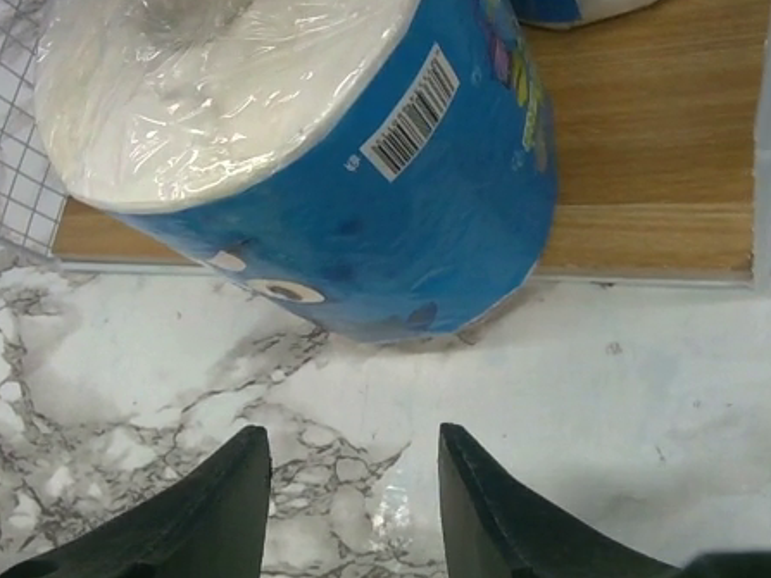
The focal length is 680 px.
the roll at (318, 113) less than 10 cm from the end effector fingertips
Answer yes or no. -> Yes
